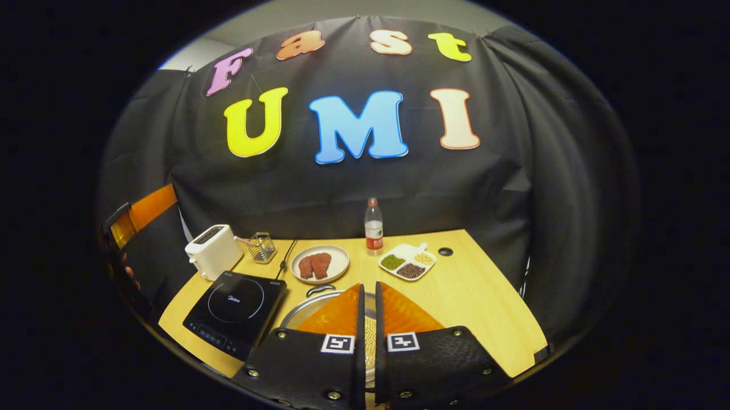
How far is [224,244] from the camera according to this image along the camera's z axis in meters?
0.52

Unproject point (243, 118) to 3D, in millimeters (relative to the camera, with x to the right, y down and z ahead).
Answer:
(-530, -451, 565)

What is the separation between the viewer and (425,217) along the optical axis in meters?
0.71

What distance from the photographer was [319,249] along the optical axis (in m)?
0.65

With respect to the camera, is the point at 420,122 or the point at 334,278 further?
the point at 420,122

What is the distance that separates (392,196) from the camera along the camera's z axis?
0.69 metres

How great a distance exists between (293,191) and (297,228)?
185 millimetres

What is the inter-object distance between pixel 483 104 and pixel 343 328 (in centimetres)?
87.8

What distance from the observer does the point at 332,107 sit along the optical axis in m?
0.58

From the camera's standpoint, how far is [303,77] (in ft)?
1.74

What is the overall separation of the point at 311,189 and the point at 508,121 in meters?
0.91

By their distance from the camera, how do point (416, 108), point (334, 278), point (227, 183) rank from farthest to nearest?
point (227, 183)
point (416, 108)
point (334, 278)

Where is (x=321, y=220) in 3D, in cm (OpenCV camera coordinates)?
(-18.5, 5.2, 73.8)

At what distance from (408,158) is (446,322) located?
0.60 m

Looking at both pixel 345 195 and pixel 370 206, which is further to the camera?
pixel 345 195

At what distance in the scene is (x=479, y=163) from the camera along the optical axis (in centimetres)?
60.4

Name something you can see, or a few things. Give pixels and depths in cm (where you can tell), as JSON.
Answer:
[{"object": "shallow metal pot", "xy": [301, 310], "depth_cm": 33.3}, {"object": "small wire basket", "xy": [263, 247]}, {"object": "white toaster", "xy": [213, 251], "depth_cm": 45.8}, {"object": "water bottle", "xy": [373, 225]}, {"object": "black induction cooktop", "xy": [237, 310], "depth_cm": 29.1}, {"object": "small loop handle", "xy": [320, 289], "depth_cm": 45.8}]

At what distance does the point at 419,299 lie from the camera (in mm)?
405
